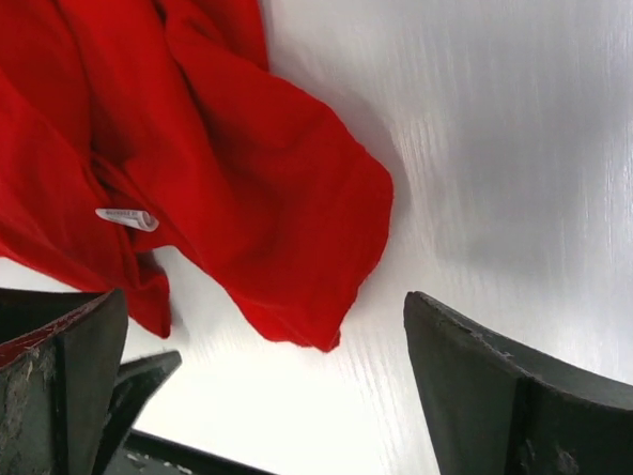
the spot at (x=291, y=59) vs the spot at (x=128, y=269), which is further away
the spot at (x=128, y=269)

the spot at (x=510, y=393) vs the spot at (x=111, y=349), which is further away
the spot at (x=111, y=349)

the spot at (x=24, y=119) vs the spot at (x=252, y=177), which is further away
the spot at (x=24, y=119)

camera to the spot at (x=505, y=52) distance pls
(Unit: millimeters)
132 mm

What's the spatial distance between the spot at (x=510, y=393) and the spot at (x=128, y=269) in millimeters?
192 mm

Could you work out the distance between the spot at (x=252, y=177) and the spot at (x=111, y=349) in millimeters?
76 mm

